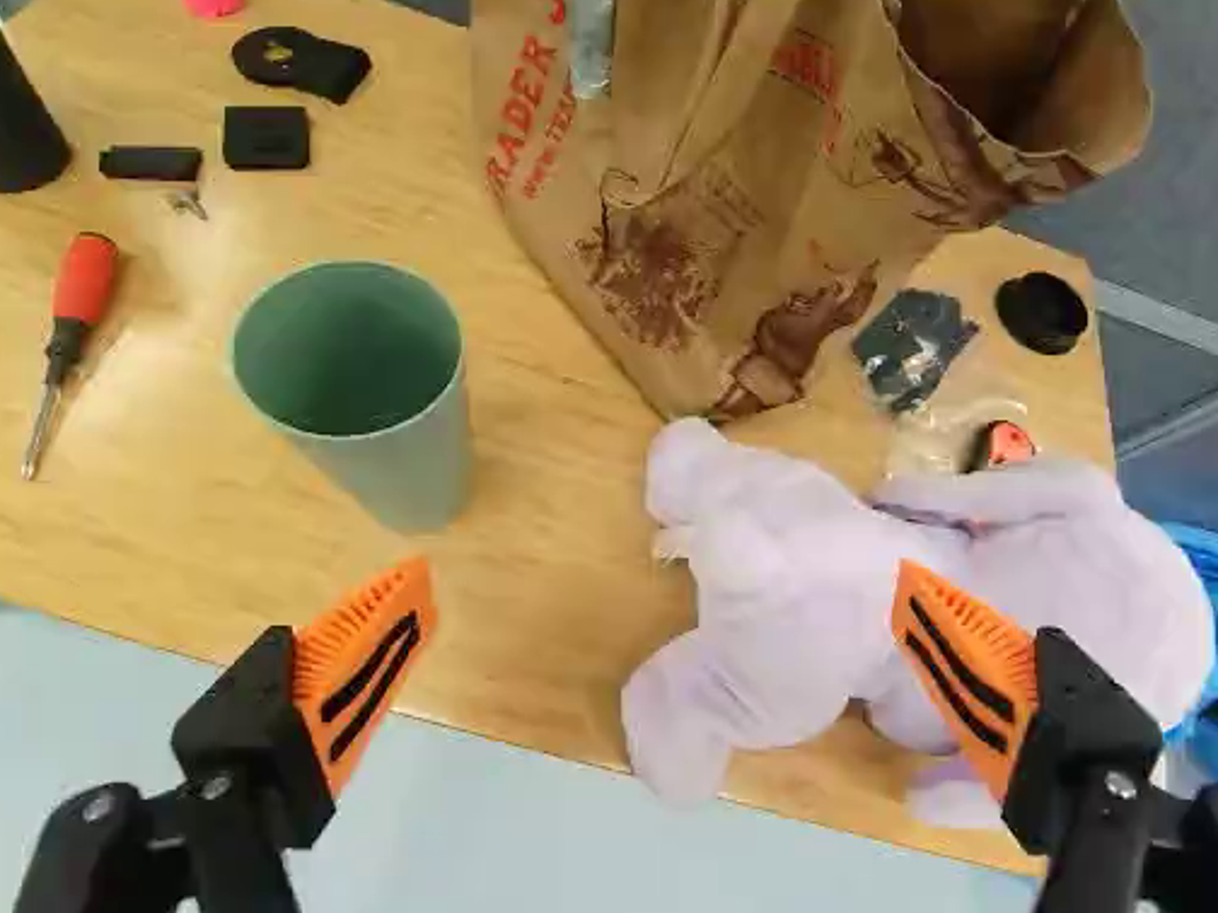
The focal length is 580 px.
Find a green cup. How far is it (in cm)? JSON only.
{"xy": [346, 349], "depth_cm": 29.7}
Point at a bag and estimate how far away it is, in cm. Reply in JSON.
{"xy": [820, 83], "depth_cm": 25.0}
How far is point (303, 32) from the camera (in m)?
0.523
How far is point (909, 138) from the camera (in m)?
0.203
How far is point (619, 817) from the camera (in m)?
0.944
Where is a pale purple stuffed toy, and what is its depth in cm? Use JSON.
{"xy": [793, 559], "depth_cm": 28.4}
